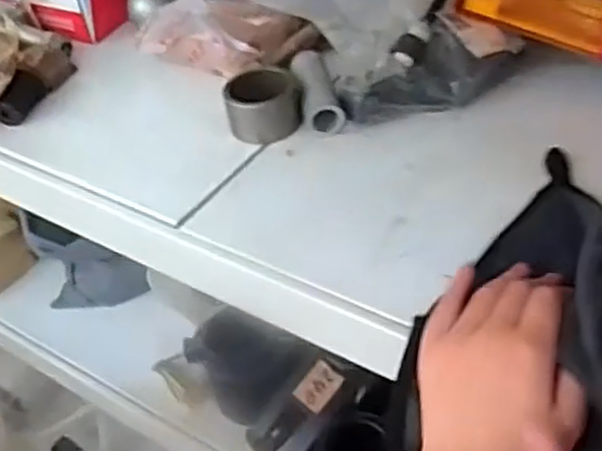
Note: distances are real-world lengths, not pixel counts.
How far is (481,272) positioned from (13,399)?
3.199 ft

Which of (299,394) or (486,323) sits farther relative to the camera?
(299,394)

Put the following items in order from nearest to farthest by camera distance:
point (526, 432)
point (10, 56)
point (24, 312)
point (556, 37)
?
point (526, 432) → point (556, 37) → point (10, 56) → point (24, 312)

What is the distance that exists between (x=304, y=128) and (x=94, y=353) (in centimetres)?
53.2

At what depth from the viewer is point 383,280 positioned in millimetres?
492

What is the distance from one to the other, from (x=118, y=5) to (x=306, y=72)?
0.767 feet

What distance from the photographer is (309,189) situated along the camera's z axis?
54.3cm

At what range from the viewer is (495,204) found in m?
0.494

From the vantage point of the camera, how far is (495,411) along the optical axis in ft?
1.186

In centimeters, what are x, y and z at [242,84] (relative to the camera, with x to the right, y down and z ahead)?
(-4.5, -11.0, 57.8)

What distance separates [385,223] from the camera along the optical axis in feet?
1.683

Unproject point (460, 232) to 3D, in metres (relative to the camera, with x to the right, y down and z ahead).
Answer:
(0.106, 0.004, 0.488)

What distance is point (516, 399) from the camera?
1.177ft

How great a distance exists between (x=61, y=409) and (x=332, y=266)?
0.824 m

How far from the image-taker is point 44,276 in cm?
98.9

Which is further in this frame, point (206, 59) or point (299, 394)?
point (299, 394)

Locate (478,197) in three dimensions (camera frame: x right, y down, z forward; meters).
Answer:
(0.122, -0.019, 0.502)

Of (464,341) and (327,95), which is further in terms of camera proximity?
(327,95)

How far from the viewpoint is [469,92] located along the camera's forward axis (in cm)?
56.5

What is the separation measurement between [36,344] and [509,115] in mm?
709

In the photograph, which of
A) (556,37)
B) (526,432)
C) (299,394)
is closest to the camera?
(526,432)

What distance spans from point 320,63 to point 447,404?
1.096 ft

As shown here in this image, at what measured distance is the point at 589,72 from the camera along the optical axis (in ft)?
1.866
